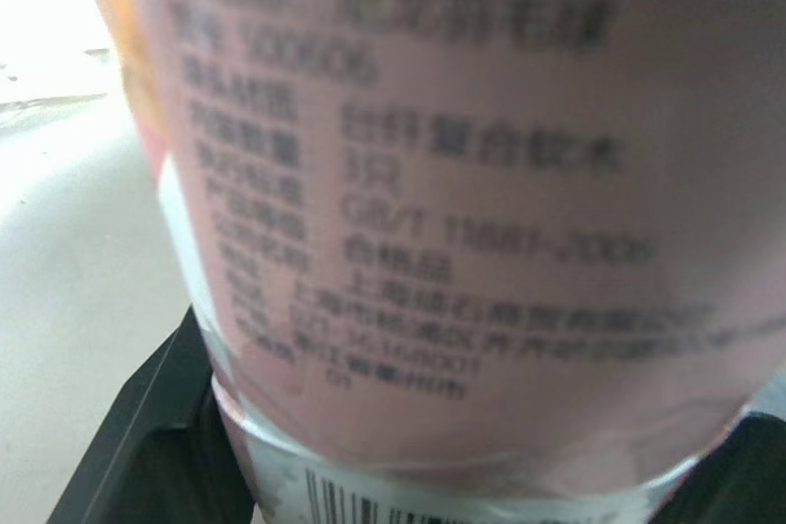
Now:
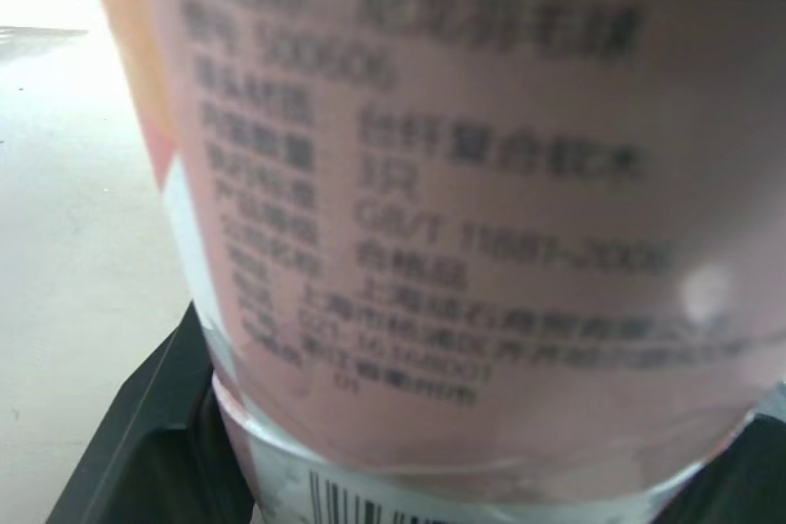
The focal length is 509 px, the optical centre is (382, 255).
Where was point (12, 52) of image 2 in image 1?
[39, 121]
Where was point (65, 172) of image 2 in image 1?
[76, 225]
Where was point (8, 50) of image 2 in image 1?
[36, 120]
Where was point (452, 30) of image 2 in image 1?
moved
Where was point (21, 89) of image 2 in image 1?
[44, 153]
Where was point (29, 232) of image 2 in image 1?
[38, 283]
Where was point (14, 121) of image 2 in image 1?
[36, 183]
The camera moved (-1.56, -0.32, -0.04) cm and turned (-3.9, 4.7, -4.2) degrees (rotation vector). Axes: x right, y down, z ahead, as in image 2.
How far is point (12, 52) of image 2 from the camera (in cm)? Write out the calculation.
In image 1: (39, 121)
Lens distortion: small
Without the rotation = (39, 121) rotated by (3.9, -4.7, 4.2) degrees = (-21, 45)
Disparity in x = -21 − 12 = -33 px
Pixels from centre = -21 − 382 = -403 px
Depth = (focal length × move right − pixels from centre × move ahead) / disparity = (509 × (-1.56) − (-403) × (-0.04)) / (-33) = (-794.04 − 16.12) / (-33) = -810.16 / (-33) = 24.6 cm
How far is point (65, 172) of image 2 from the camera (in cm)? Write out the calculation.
In image 1: (76, 225)
Lens distortion: small
Without the rotation = (76, 225) rotated by (3.9, -4.7, 4.2) degrees = (18, 162)
Disparity in x = 18 − 65 = -47 px
Pixels from centre = 18 − 382 = -364 px
Depth = (focal length × move right − pixels from centre × move ahead) / disparity = (509 × (-1.56) − (-364) × (-0.04)) / (-47) = (-794.04 − 14.56) / (-47) = -808.6 / (-47) = 17.2 cm
